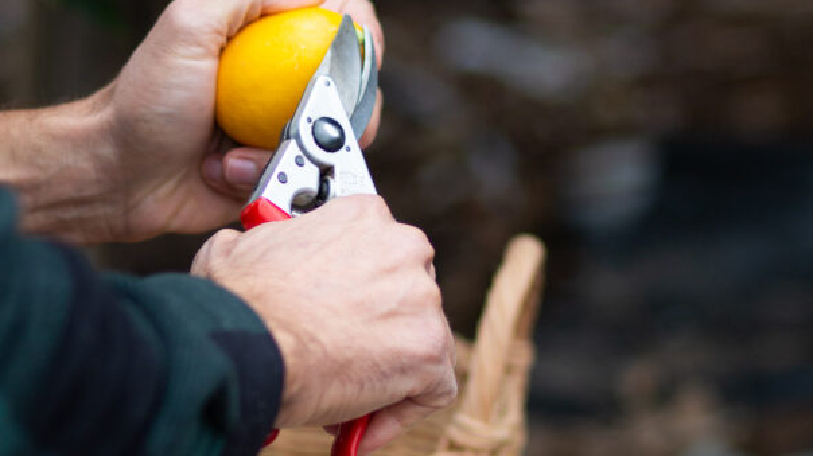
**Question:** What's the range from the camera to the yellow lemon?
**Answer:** Approximately 796 mm.

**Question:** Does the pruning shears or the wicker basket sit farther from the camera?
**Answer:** The wicker basket.

